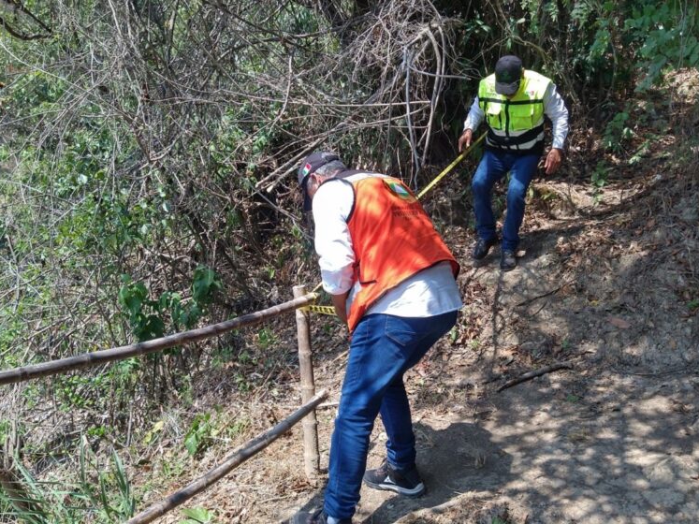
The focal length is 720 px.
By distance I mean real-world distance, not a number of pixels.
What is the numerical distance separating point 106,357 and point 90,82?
343 centimetres

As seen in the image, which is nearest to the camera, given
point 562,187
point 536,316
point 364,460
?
point 364,460

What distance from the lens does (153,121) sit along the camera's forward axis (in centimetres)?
564

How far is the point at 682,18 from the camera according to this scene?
4.21m

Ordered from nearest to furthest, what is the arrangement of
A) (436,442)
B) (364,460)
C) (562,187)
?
(364,460), (436,442), (562,187)

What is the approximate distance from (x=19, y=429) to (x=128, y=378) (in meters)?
0.87

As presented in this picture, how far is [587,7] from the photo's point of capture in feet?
20.0

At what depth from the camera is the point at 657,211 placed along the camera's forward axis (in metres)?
5.53

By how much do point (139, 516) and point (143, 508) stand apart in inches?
62.0

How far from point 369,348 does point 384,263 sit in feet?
1.24

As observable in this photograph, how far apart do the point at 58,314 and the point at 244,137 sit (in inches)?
83.7

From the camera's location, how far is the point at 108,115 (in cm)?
538

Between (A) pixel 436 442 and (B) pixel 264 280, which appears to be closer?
(A) pixel 436 442

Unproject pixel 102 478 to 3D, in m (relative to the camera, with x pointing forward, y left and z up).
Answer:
(3.90, 1.34, -1.17)

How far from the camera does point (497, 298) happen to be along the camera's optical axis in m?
5.45

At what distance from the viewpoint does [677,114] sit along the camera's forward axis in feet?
20.2

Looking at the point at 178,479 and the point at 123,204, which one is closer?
the point at 178,479

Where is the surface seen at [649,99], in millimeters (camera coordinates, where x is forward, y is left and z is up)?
(7096, -2966, 1603)

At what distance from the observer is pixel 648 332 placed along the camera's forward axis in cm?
471

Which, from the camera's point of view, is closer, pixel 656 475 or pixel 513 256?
pixel 656 475

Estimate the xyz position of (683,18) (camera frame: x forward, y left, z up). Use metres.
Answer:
(4.18, -1.94, 1.42)

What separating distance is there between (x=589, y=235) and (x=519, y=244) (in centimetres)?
55

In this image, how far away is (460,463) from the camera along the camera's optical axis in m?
3.87
